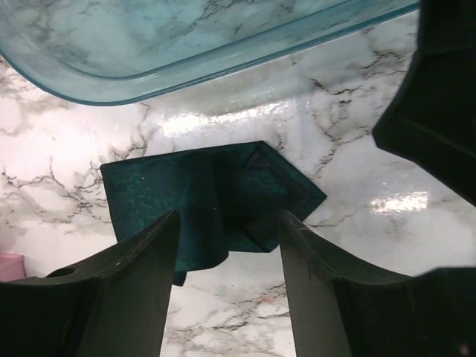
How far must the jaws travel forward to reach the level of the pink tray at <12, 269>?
about 2.6 centimetres
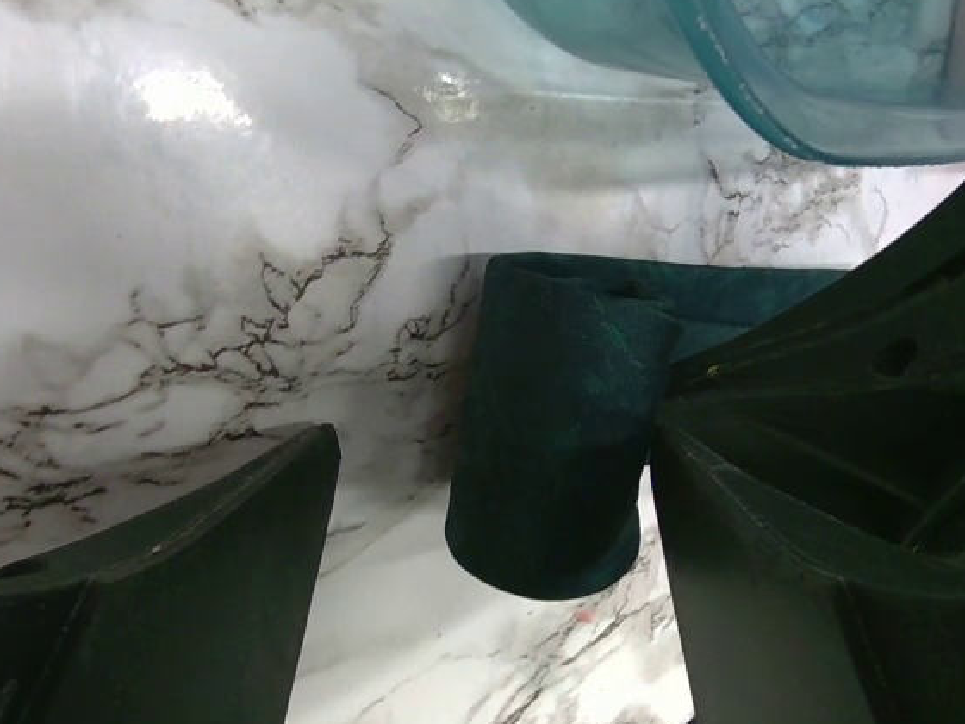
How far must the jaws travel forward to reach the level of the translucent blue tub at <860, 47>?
about 20.1 centimetres
